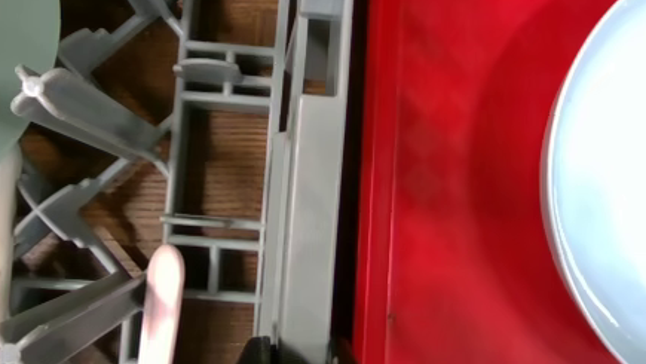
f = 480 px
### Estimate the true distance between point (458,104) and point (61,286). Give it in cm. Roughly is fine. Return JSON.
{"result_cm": 17}

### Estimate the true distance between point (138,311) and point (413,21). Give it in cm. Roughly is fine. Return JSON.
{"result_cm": 15}

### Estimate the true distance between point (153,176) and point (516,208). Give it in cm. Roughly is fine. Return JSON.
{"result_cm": 14}

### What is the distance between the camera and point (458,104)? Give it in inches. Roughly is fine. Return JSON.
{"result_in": 8}

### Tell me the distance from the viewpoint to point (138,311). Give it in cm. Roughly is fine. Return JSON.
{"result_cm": 16}

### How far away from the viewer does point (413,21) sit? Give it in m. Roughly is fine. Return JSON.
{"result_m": 0.20}

